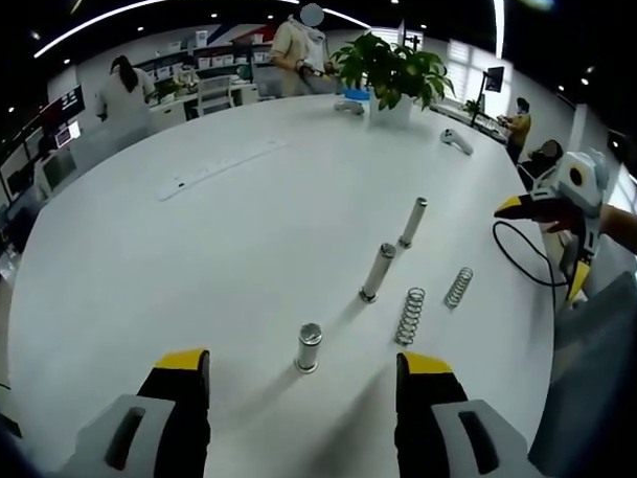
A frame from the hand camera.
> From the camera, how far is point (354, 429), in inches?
Estimated at 4.1in.
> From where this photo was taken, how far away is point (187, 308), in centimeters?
About 16.0cm from the camera.
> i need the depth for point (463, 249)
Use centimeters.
I'd say 23.7cm.
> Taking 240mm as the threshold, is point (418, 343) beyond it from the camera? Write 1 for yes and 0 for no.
0
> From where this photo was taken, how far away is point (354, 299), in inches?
It's about 7.1in away.
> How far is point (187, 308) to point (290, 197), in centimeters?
They're about 18.6cm apart.
